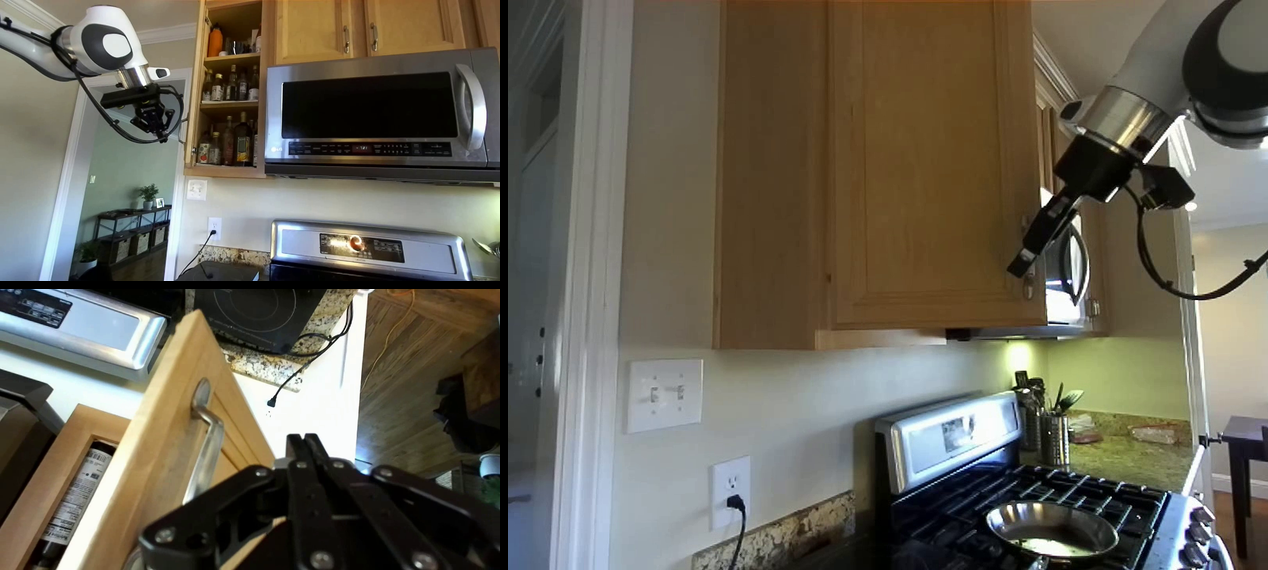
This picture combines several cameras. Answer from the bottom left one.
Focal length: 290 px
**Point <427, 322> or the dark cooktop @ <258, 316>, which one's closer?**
The dark cooktop @ <258, 316>.

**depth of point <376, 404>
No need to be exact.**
It's roughly 260 cm from the lens.

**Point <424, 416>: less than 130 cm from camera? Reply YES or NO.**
NO.

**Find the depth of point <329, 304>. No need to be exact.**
That's 74 cm.

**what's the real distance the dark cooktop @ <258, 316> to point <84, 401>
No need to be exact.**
They're about 51 cm apart.

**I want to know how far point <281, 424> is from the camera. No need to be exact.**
87 cm.

